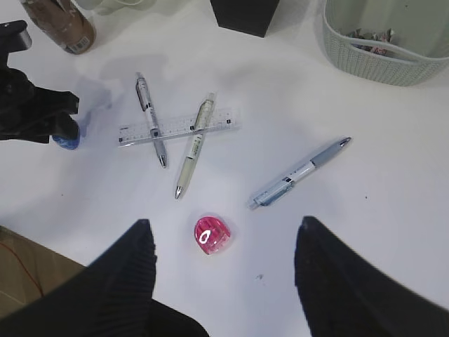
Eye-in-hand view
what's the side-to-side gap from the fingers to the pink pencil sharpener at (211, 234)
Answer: Left by 0.4 in.
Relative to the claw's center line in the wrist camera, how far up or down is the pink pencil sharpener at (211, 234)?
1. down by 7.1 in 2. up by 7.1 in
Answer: 1. down by 7.1 in
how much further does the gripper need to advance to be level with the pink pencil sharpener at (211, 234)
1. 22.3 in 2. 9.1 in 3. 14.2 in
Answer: 2. 9.1 in
